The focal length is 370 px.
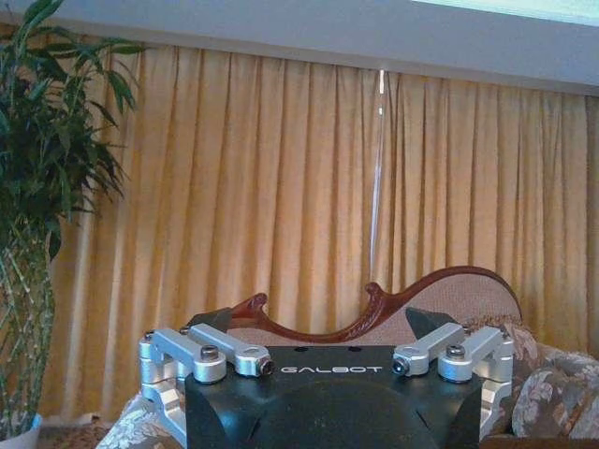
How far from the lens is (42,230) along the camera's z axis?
1543 mm

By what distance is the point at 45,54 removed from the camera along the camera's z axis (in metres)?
1.591

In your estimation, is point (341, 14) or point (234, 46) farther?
point (234, 46)

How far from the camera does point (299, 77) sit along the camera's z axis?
2388mm

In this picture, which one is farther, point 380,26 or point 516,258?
point 516,258

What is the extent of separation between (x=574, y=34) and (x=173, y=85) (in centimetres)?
220.6

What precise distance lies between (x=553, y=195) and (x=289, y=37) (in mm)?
2113

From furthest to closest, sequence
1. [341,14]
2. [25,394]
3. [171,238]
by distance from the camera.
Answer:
1. [171,238]
2. [341,14]
3. [25,394]

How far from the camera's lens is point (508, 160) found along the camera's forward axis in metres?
2.569

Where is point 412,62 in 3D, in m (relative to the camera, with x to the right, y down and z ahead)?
(0.708, -1.067, 2.335)

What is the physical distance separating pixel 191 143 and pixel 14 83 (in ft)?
3.144

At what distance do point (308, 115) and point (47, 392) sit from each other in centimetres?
224.0

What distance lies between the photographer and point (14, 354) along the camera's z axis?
1474 millimetres

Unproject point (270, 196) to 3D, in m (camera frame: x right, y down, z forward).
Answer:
(-0.189, -0.204, 2.312)

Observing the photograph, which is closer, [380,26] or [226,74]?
[380,26]

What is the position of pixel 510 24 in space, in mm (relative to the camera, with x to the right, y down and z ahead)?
(1026, -1005, 1791)

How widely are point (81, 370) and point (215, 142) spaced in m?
1.555

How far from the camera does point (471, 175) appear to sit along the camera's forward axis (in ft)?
8.320

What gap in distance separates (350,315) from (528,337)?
99.6 centimetres

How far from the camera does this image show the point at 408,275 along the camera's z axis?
2.428 m

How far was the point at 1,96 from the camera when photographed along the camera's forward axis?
1386 mm

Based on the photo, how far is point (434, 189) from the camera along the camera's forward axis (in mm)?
2494

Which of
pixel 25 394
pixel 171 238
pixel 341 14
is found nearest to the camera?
pixel 25 394
